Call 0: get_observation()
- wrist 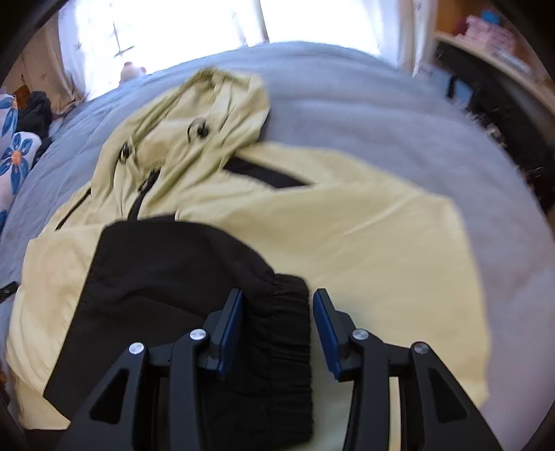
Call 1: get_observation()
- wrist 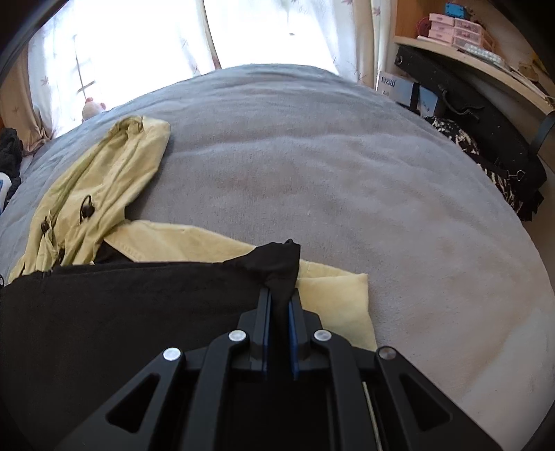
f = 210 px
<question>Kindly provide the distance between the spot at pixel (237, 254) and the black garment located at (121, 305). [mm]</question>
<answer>99 mm</answer>
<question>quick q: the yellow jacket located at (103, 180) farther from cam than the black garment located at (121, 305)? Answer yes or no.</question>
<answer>yes</answer>
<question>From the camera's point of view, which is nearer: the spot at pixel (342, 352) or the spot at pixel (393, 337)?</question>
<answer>the spot at pixel (342, 352)</answer>
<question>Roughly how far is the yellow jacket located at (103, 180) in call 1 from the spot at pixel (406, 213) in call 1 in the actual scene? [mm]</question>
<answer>359 mm</answer>
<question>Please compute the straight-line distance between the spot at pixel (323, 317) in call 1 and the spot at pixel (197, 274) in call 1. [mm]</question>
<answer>88 mm</answer>
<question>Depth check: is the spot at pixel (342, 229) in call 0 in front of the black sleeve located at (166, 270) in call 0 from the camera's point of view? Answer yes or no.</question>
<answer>no</answer>
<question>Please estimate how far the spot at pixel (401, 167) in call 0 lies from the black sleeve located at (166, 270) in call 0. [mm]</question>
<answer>253 mm</answer>
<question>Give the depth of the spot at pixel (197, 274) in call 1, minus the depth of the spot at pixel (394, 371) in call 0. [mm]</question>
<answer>73 mm</answer>
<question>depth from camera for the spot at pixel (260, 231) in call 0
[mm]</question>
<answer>156 mm</answer>
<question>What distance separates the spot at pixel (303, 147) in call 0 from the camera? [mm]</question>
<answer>218 mm</answer>
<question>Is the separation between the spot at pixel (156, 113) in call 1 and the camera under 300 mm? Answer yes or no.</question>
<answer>no</answer>
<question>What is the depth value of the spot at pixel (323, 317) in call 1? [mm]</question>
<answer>126 mm</answer>
